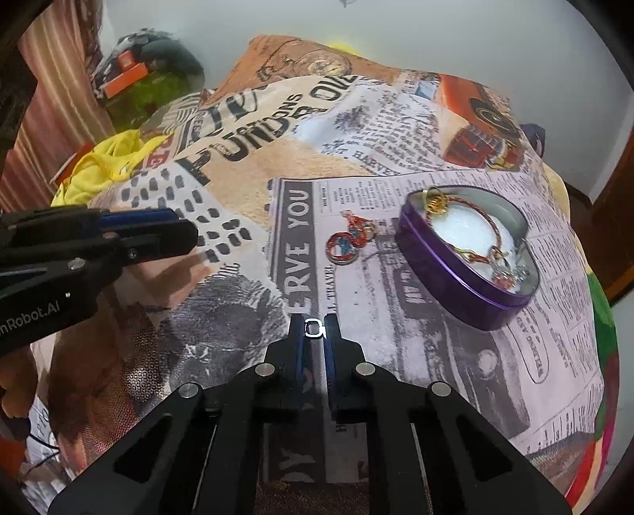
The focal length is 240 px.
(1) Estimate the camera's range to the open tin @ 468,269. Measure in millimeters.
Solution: 104 mm
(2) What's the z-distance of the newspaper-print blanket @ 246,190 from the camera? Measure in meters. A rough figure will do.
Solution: 0.18 m
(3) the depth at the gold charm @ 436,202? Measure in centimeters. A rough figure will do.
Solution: 15 cm
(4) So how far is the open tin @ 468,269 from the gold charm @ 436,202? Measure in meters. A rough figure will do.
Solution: 0.07 m
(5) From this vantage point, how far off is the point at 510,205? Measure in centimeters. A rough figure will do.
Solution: 14 cm
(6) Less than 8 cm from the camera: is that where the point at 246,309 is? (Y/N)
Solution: N
